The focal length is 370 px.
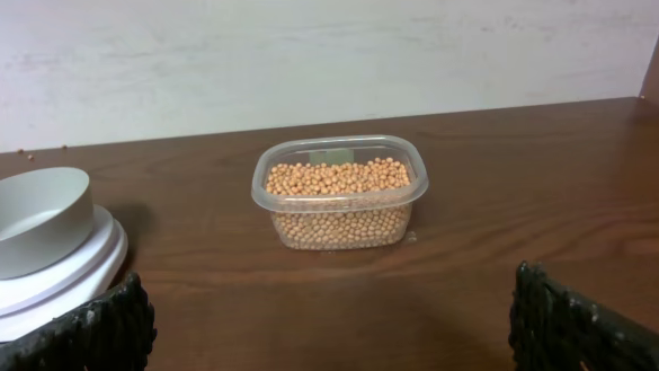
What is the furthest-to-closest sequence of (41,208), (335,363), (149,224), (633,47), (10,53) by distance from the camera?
(633,47) > (10,53) > (149,224) > (41,208) > (335,363)

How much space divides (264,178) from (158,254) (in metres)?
0.138

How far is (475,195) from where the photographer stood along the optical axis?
0.415m

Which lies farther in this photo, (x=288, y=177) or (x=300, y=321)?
(x=288, y=177)

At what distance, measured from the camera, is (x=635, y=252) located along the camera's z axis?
325mm

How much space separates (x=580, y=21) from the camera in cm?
56.1

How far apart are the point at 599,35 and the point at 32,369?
0.750 meters

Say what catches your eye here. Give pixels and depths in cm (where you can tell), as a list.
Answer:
- empty pale bowl [23, 220]
- clear plastic tub [340, 193]
- white scale [44, 277]: 29.4 cm

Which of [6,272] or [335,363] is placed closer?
[335,363]

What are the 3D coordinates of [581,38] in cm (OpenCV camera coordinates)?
(39.9, -23.2, 57.5)

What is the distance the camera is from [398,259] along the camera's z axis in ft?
1.111

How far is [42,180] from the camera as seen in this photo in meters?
0.355

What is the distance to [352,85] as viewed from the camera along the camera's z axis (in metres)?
0.589

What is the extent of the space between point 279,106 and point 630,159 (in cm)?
48.8

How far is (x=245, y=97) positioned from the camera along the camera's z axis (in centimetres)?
58.6

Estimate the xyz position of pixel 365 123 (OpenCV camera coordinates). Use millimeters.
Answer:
(59, -103, 606)

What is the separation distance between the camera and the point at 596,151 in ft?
1.571

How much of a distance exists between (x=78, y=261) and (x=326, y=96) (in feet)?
1.354
